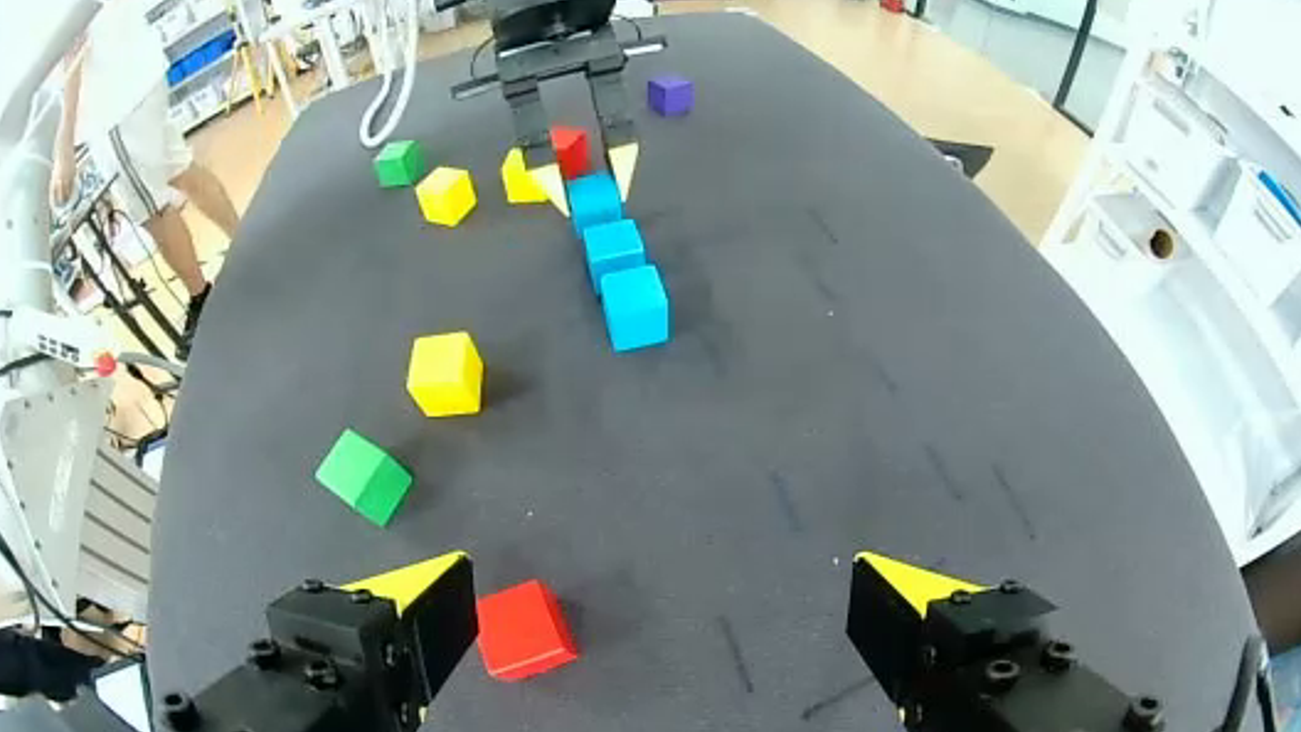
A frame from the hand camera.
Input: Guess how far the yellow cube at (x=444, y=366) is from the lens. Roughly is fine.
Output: approx. 23 cm
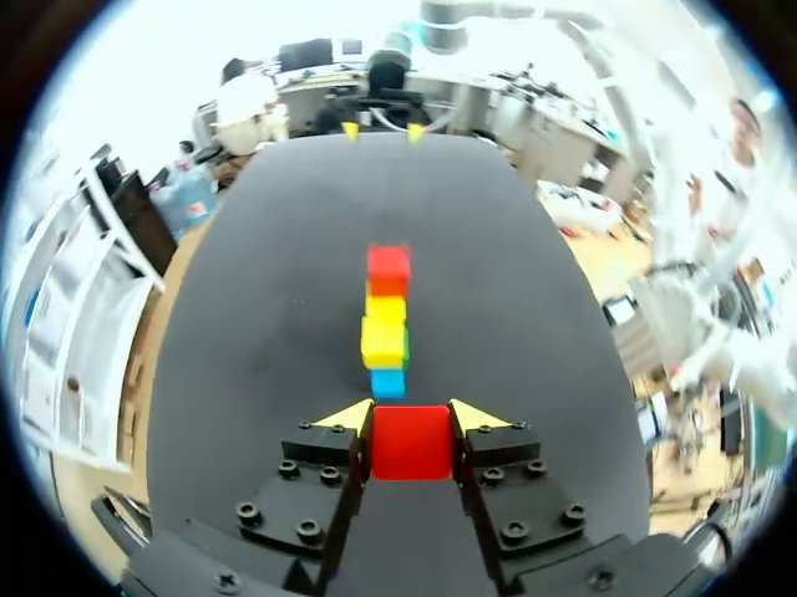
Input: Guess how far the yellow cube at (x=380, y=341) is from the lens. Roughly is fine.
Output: approx. 20 cm
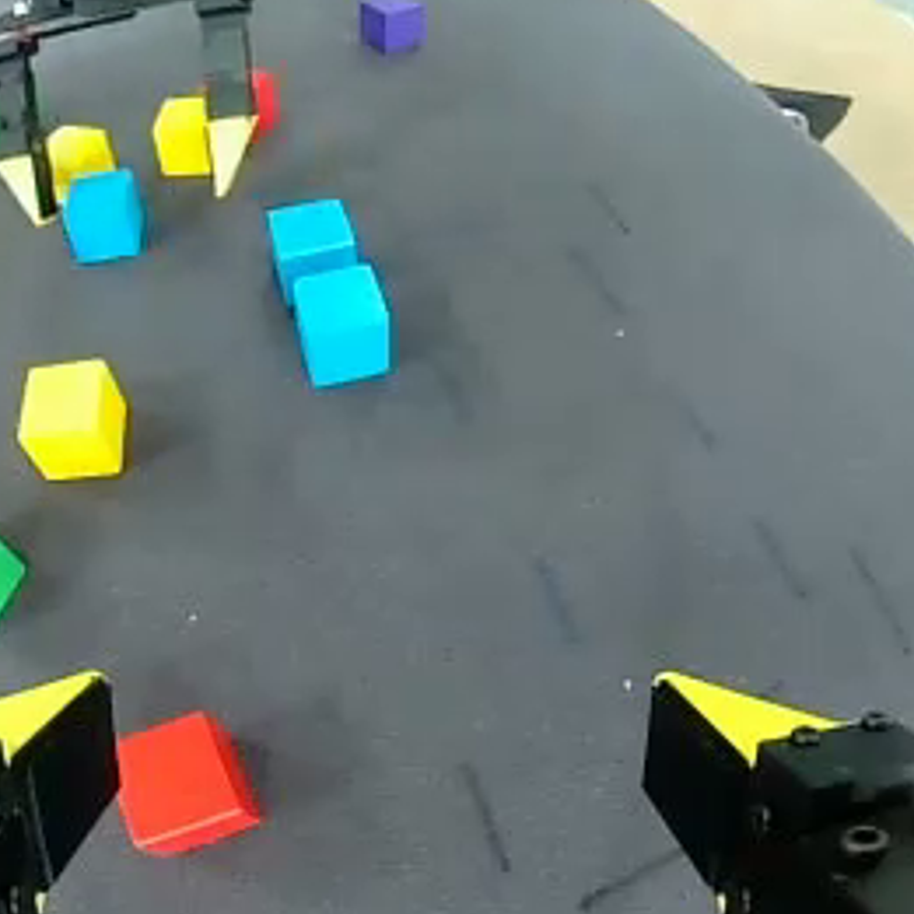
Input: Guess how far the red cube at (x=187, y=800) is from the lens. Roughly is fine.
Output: approx. 16 cm
